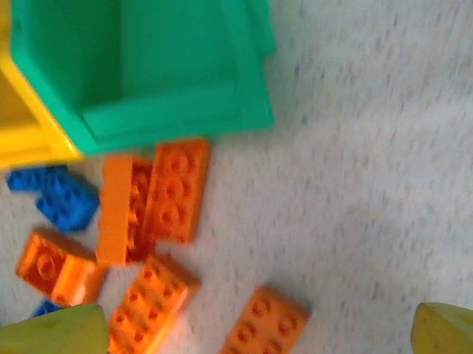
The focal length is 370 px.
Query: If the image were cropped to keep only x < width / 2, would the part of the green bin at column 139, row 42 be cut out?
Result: No
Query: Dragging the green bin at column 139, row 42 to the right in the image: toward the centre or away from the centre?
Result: Toward the centre
